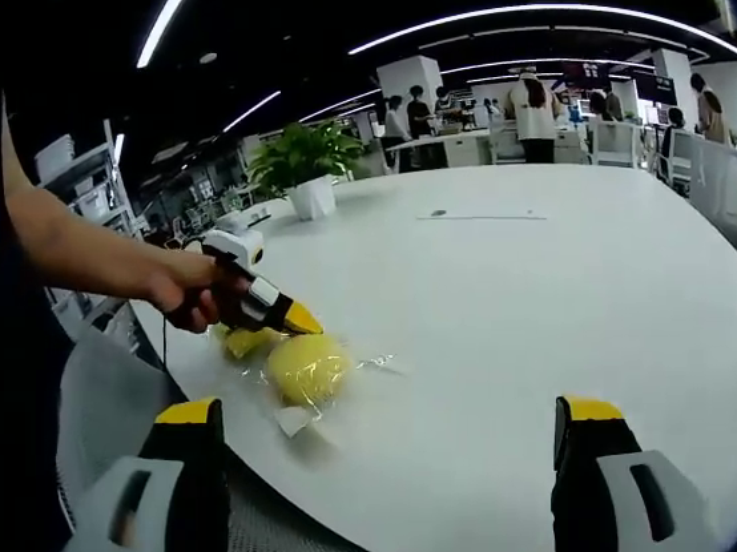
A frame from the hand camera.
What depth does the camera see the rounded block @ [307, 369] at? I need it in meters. 0.246 metres
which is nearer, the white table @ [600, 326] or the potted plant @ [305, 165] The white table
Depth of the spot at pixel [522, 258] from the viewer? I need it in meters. 0.369 metres
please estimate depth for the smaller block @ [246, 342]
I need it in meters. 0.353 metres
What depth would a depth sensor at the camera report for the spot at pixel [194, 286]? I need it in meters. 0.274 metres
